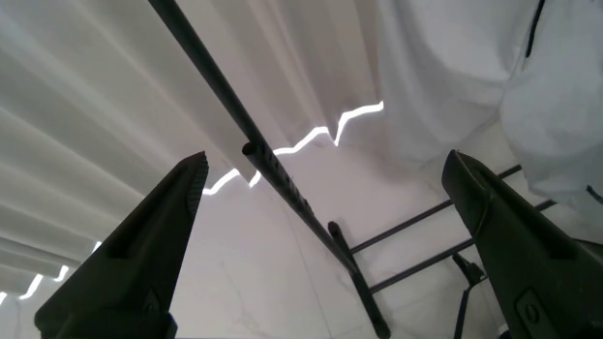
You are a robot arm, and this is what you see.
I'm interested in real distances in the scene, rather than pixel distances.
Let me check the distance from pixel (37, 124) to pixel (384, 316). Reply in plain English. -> The vector from pixel (37, 124) to pixel (384, 316) has a length of 118.5 centimeters.
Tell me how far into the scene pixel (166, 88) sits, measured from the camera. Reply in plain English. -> Seen from the camera, pixel (166, 88) lies at a depth of 99.3 centimeters.
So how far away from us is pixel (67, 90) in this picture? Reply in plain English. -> The camera's distance to pixel (67, 90) comes out to 91.3 centimeters.
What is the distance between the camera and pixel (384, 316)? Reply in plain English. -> Along the camera's viewing axis, pixel (384, 316) is 94.3 centimeters out.
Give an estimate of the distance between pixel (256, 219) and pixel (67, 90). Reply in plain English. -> Measured in 3D, the distance from pixel (256, 219) to pixel (67, 90) is 75.7 centimeters.
